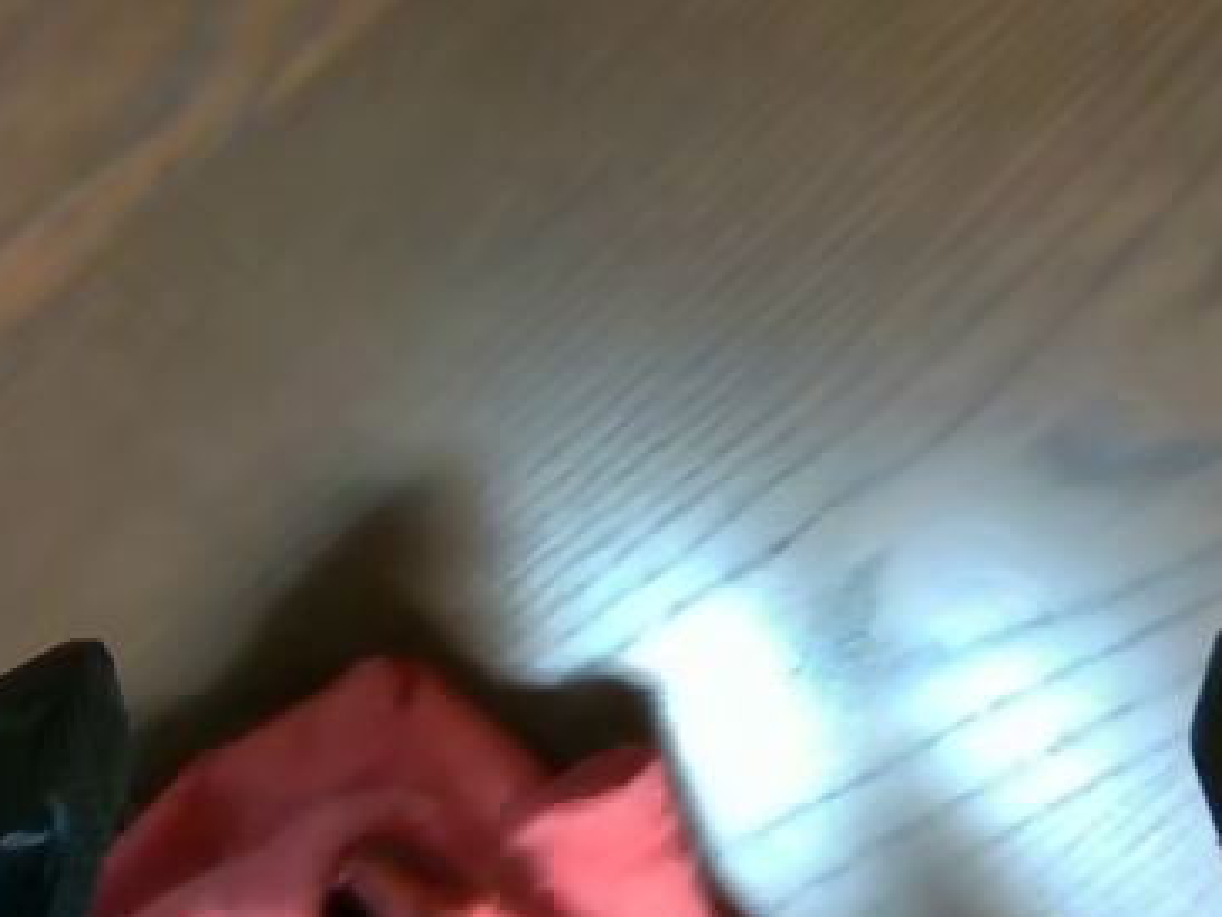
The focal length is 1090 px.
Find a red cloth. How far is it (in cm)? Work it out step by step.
Pixel: (381, 801)
Edges: (159, 797), (673, 797)
Apparent size = 673 − 159 = 514 px
Real size ≈ 13.2 cm
Depth = focal length × real size ÷ apparent size = 1090 × 13.2 ÷ 514 = 28.0 cm
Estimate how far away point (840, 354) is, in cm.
26.9
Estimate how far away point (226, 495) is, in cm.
27.9
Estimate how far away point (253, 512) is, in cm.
28.0
